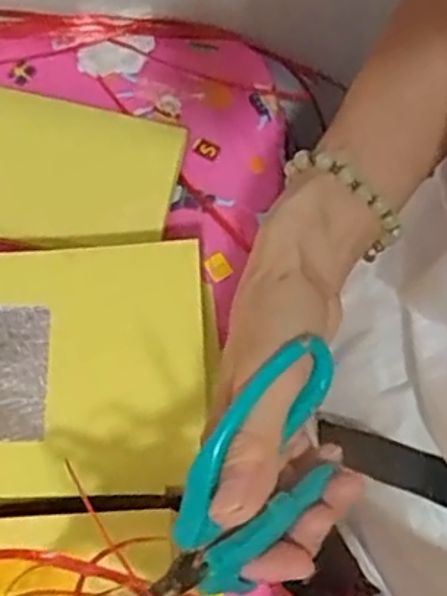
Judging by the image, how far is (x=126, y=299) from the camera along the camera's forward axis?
56.3 centimetres

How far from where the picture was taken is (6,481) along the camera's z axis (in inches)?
20.78

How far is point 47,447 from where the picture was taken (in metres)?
0.53

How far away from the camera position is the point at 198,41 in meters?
0.73

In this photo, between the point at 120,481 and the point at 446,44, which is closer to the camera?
the point at 446,44

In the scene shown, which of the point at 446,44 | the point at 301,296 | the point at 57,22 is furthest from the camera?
the point at 57,22

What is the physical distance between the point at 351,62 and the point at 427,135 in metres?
0.37

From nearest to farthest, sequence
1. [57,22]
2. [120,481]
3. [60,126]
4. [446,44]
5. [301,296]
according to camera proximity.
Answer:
1. [301,296]
2. [446,44]
3. [120,481]
4. [60,126]
5. [57,22]

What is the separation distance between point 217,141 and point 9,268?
0.751ft

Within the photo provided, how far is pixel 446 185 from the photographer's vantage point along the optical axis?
445 mm

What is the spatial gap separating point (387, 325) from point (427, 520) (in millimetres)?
108

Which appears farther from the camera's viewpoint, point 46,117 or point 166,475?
point 46,117

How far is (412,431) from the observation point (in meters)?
0.45

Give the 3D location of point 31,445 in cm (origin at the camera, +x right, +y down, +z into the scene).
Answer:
(-12.0, 9.3, 53.5)

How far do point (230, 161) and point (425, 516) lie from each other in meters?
0.36

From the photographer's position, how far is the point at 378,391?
0.48 meters

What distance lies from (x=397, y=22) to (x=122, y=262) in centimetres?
24.7

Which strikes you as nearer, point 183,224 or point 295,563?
point 295,563

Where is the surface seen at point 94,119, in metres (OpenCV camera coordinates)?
(-0.099, -0.137, 0.655)

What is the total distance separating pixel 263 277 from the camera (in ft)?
1.08

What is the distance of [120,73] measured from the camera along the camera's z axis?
72.5 cm

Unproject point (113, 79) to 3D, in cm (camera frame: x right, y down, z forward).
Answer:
(-9.3, -18.5, 72.3)

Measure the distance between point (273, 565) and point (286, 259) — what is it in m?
0.12
